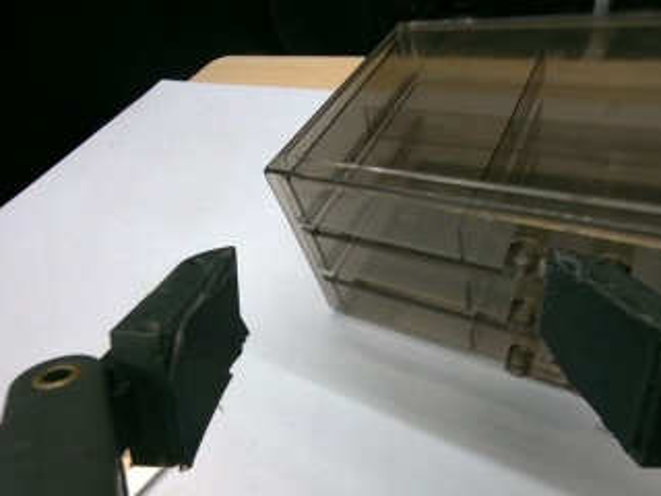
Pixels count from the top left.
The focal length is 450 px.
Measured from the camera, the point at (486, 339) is 20 centimeters away.
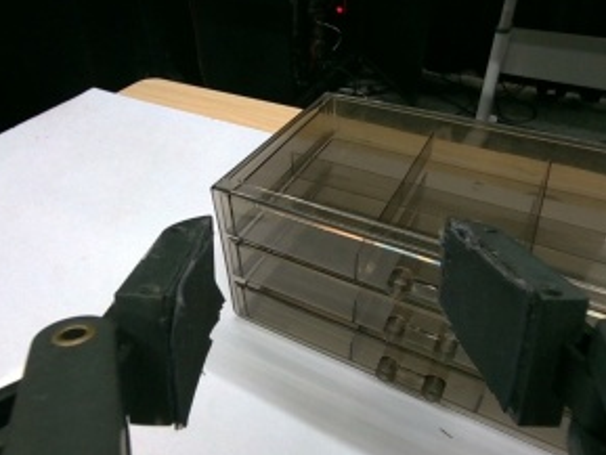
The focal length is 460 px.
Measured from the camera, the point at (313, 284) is 24 centimeters away.
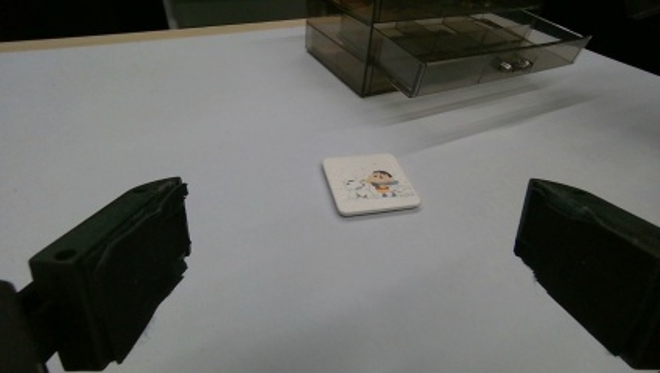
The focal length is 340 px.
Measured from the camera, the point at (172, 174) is 24 centimeters away.
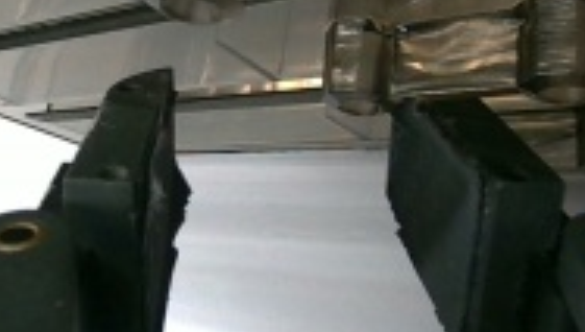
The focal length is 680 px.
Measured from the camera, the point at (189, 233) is 17 centimeters away.
